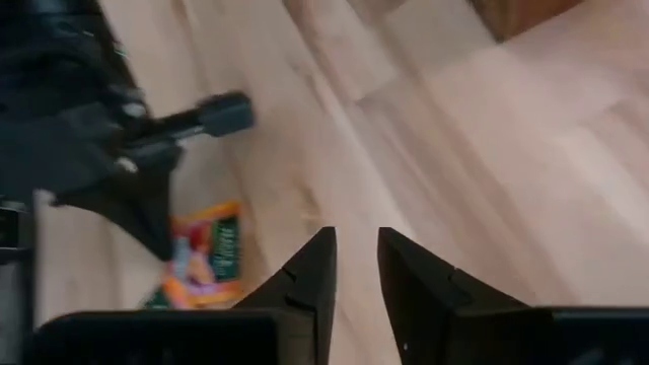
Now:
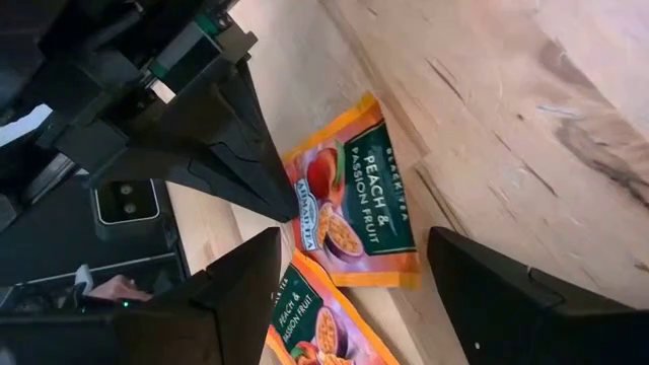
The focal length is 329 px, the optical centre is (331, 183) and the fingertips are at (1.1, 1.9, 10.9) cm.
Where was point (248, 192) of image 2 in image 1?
[147, 233]
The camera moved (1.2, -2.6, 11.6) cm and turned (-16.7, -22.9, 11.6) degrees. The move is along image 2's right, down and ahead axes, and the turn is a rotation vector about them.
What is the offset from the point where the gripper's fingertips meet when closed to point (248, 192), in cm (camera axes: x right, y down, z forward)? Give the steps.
Match in image 1: (147, 233)
Lens distortion: small
Without the rotation = (147, 233) rotated by (16.7, 22.9, -11.6) degrees = (298, 155)
Disparity in x = 298 - 248 = 50 px
Pixels from centre = 298 - 331 = -33 px
Depth = (focal length · move right - pixels from centre · move ahead) / disparity = (329 · 1.2 - (-33) · 11.6) / 50 = (394.8 - (-382.8)) / 50 = 777.6 / 50 = 15.6 cm
Right of the camera = (x - centre x) · depth / focal length = (248 - 331) · 15.6 / 329 = -3.9 cm
Down from the camera = (y - centre y) · depth / focal length = (192 - 183) · 15.6 / 329 = 0.4 cm
Offset = (right, down, depth) - fingertips = (-3.9, 0.4, 15.6) - (1.1, 1.9, 10.9) = (-5.0, -1.5, 4.7) cm
Is that point where the fingertips would close? no
